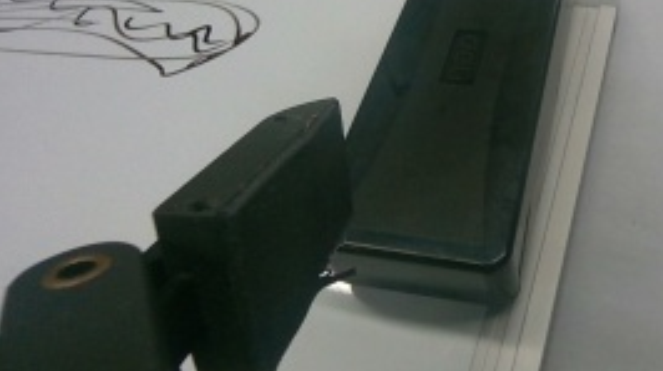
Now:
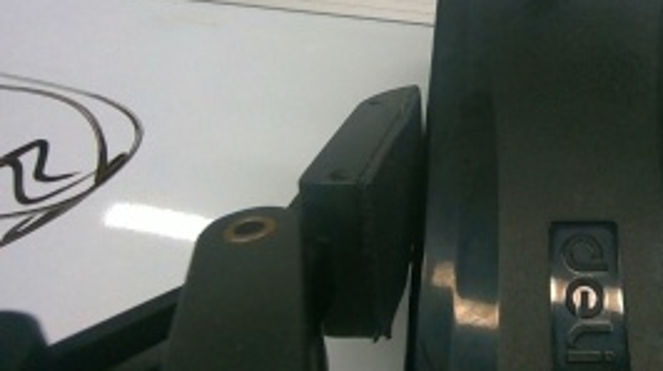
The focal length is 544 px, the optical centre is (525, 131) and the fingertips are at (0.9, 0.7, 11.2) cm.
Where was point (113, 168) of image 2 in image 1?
[243, 39]
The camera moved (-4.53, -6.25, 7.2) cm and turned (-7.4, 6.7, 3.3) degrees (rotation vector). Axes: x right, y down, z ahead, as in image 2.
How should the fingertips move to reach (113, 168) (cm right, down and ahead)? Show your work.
Same point in image 1: (243, 39)
Lens distortion: small
Without the rotation = (243, 39) rotated by (7.4, -6.7, -3.3) degrees = (139, -25)
Shift in y = -25 - 168 = -193 px
Pixels from centre = -25 - 131 = -156 px
Depth = (focal length × move down - pixels from centre × move ahead) / shift = (544 × (-6.25) - (-156) × 7.2) / (-193) = (-3400 - (-1123.2)) / (-193) = -2276.8 / (-193) = 11.8 cm
Right of the camera = (x - centre x) × depth / focal length = (113 - 525) × 11.8 / 544 = -8.9 cm
Down from the camera = (y - centre y) × depth / focal length = (168 - 131) × 11.8 / 544 = 0.8 cm
Offset = (right, down, depth) - fingertips = (-8.9, 0.8, 11.8) - (0.9, 0.7, 11.2) = (-9.8, 0.1, 0.6) cm
Is that point where the fingertips would close? no
